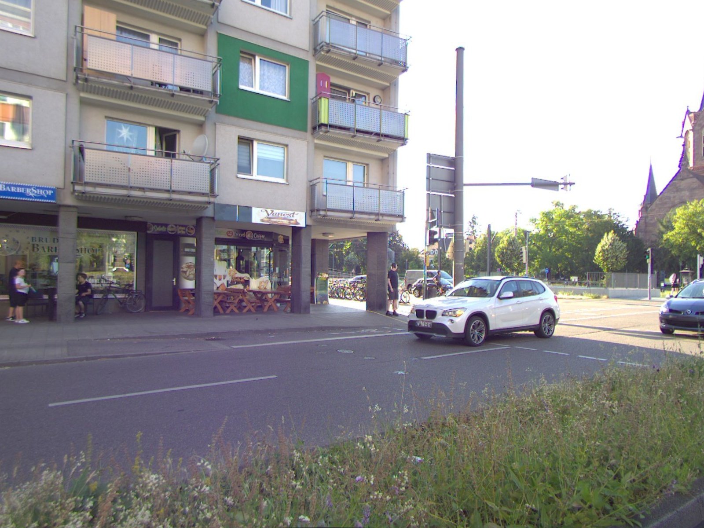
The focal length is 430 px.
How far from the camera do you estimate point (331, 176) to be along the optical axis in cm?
1513

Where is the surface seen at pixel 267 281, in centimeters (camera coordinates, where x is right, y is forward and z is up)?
(-357, 1798, -70)

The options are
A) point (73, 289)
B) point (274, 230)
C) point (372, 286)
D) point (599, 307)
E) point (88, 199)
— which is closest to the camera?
point (88, 199)

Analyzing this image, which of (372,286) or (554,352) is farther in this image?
(372,286)

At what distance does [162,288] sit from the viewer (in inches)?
604

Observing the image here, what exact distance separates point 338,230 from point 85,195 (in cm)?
985

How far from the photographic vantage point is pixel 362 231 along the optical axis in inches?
746

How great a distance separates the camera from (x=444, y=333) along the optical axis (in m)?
11.3

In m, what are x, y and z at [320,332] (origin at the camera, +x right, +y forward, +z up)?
(-0.84, 11.18, -1.71)

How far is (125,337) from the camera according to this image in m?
9.36

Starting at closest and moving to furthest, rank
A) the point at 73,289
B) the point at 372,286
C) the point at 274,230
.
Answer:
1. the point at 73,289
2. the point at 372,286
3. the point at 274,230

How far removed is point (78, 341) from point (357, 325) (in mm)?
7263

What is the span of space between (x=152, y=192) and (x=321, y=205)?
6.40 m

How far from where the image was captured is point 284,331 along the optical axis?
11459 millimetres

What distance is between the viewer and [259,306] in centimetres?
1699

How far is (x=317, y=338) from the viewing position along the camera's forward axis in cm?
1016

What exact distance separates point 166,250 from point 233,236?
8.69ft

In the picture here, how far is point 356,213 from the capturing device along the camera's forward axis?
1579 cm

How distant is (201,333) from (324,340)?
10.6 feet

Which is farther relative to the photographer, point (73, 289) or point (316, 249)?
point (316, 249)

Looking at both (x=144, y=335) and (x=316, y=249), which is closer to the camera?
(x=144, y=335)

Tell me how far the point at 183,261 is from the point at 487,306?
11007 millimetres

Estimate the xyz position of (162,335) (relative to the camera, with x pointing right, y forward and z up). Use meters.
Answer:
(-4.52, 10.08, -1.64)
